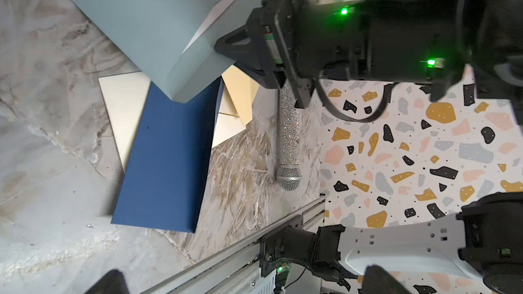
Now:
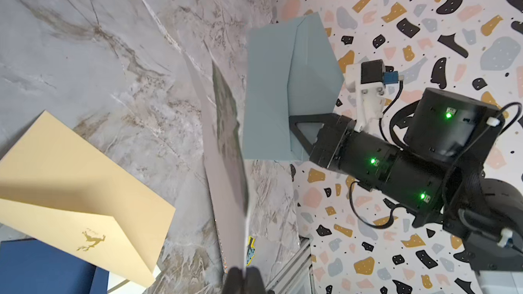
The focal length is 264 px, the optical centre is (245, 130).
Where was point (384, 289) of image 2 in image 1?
hidden
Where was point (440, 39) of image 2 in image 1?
hidden
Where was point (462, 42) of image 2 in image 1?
hidden
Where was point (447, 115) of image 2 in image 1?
moved
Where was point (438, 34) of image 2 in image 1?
hidden
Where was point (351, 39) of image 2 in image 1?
hidden
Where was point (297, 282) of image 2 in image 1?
[313, 224]
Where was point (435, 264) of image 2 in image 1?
[442, 216]
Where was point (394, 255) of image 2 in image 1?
[405, 209]
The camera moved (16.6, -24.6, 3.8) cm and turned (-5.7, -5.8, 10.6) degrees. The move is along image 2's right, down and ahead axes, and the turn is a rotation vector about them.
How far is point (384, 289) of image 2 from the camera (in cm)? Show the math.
Match in image 1: hidden, so can't triangulate
Depth by eye ≈ 67.4 cm
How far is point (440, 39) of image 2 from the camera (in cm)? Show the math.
Match in image 1: hidden, so can't triangulate
Depth by eye ≈ 54.2 cm
